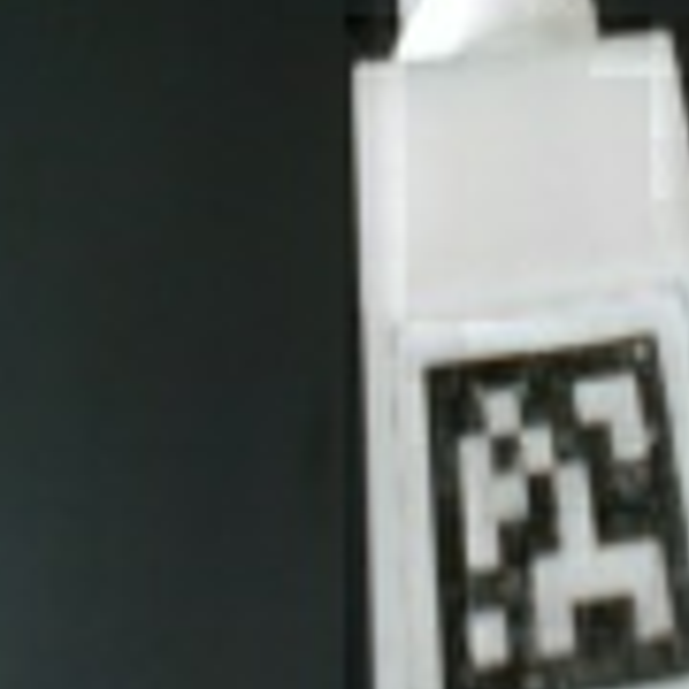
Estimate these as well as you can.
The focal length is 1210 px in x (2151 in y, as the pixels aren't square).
Question: what depth is the spot at pixel (118,424) at
[centimetres]
Answer: 22.0

Question: How far away does the spot at pixel (49,463) sit from the point where this was shot? [centimetres]
Answer: 22.0

Question: How far away does the spot at pixel (233,516) sit from the point where this was shot? [centimetres]
Answer: 21.4

Question: Can you measure the spot at pixel (49,463) to the spot at pixel (118,424)? [centimetres]
Answer: 1.2

Question: Find the distance between the spot at pixel (210,547) and the spot at pixel (241,623). [centimetres]
Answer: 0.9

